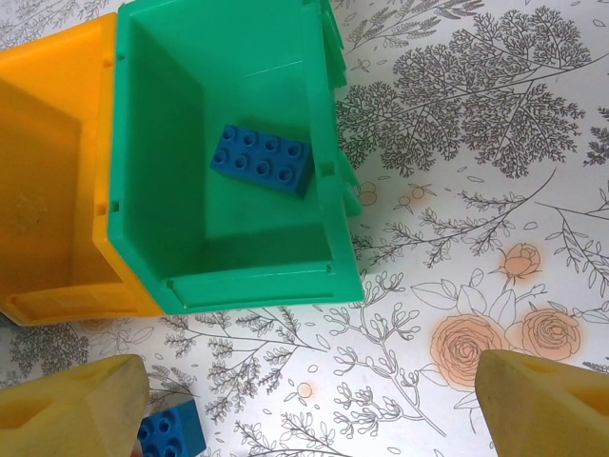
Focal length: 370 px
### pointing line of jaws within 32 mm of the green bin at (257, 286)
Yes or no?
no

### How far are the pincers' tips from the loose blue lego?
The loose blue lego is 178 mm away.

### How much reach is still needed along the approach axis to get level with the green bin?
99 mm more.

